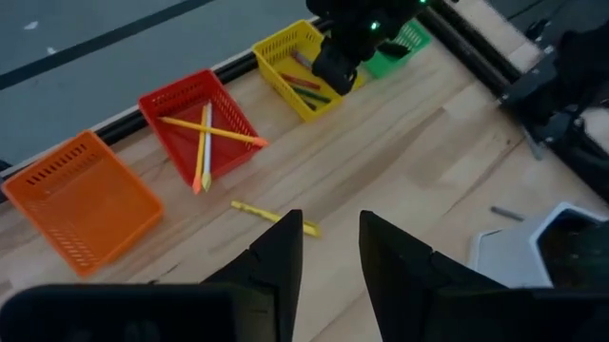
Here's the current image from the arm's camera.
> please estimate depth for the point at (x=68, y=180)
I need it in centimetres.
41
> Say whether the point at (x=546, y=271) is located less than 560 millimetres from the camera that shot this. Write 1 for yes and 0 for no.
1
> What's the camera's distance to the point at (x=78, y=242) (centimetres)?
38
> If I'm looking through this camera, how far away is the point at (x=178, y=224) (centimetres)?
42
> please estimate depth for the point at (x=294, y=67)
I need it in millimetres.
539
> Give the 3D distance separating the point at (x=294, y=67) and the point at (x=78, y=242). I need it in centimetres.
41
